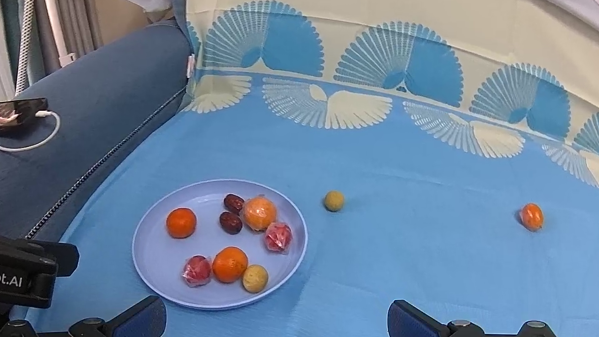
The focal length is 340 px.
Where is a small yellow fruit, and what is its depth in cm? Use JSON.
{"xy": [255, 278], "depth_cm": 33.1}
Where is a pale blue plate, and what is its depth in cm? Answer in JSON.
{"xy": [152, 261], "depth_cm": 36.4}
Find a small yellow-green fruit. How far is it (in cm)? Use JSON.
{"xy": [333, 200], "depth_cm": 43.2}
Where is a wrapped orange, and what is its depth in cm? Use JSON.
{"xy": [531, 216], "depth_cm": 39.3}
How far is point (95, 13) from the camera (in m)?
0.852
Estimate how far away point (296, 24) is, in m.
0.613
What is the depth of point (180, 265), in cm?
36.4
